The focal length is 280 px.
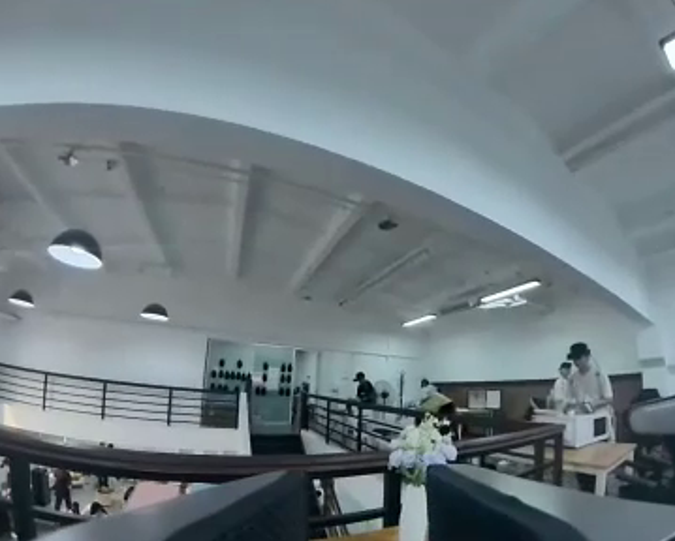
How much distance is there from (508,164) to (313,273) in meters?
4.37

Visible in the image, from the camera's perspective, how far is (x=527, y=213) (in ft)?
5.46

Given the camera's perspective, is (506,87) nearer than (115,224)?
Yes

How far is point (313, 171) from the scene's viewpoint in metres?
1.26

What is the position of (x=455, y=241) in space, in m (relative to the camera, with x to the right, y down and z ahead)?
(1.797, -0.491, 4.195)

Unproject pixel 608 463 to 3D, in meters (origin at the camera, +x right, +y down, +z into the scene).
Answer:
(1.731, 1.136, 1.067)

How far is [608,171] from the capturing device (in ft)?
7.97

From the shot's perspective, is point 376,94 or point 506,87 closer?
point 376,94

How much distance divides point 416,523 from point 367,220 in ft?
12.70

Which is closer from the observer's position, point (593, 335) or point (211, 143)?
point (211, 143)

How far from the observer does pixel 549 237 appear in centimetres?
171.0

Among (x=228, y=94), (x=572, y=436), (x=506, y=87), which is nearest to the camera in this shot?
(x=228, y=94)

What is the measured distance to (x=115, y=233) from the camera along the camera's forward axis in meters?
4.36

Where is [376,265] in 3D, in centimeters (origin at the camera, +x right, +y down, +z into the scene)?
(74.2, -10.0, 538.5)

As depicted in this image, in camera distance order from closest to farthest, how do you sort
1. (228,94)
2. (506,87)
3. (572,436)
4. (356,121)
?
(228,94) < (356,121) < (572,436) < (506,87)

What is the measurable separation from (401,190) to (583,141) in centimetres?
239.9

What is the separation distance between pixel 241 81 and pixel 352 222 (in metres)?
3.02

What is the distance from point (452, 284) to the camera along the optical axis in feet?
18.29

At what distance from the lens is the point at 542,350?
4.55m

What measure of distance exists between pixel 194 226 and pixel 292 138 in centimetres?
401.0

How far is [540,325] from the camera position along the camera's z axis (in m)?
4.76

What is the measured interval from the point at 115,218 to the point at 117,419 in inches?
158.50

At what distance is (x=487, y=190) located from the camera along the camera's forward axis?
5.023 ft
